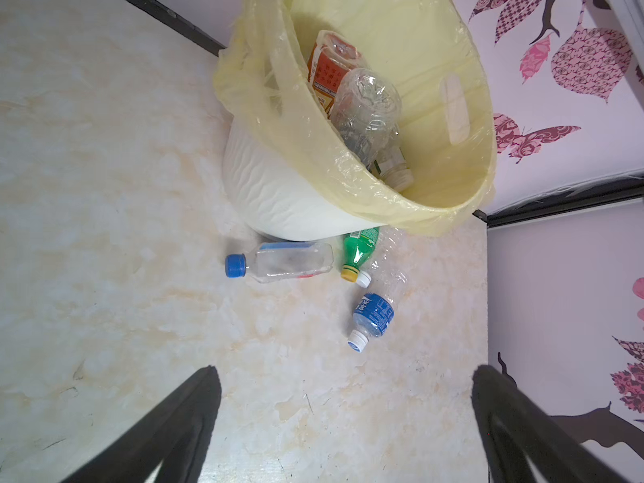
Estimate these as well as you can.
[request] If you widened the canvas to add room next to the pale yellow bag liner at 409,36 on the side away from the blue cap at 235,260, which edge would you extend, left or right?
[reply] Right
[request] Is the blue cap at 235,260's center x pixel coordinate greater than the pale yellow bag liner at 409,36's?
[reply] No
